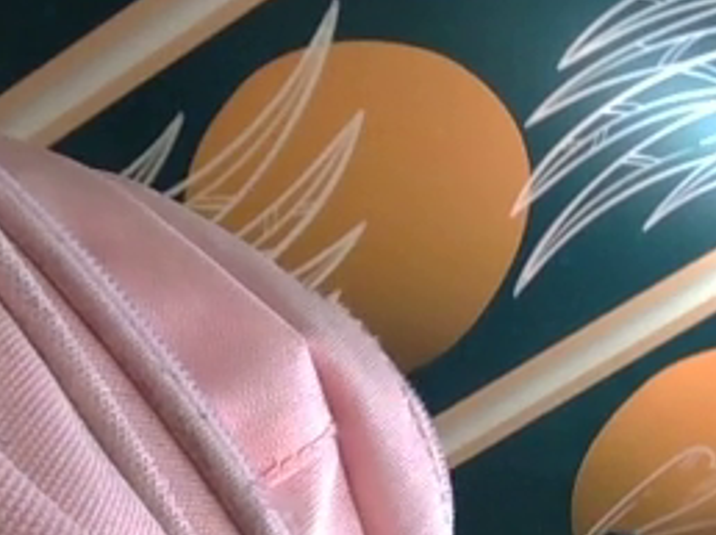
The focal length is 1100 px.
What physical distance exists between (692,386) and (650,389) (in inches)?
1.22

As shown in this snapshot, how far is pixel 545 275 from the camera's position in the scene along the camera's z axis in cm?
77.1

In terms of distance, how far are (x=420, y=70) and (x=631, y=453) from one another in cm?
32.6

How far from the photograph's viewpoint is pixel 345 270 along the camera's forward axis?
0.75 meters

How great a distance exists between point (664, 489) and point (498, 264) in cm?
23.0

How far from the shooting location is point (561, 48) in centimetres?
72.6

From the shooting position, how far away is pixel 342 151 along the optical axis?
726mm

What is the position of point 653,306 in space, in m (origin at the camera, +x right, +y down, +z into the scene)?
(0.206, 0.029, 0.789)

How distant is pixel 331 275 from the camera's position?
74.9cm

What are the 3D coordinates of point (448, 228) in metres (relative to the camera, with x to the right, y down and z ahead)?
(0.059, -0.025, 0.751)

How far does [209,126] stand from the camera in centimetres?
70.9

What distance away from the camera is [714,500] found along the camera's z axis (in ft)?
2.77

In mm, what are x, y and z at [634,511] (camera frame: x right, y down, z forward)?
(210, 187, 839)

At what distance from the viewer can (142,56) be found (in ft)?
2.27

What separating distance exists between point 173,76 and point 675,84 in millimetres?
324

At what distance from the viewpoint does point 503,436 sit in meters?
0.80
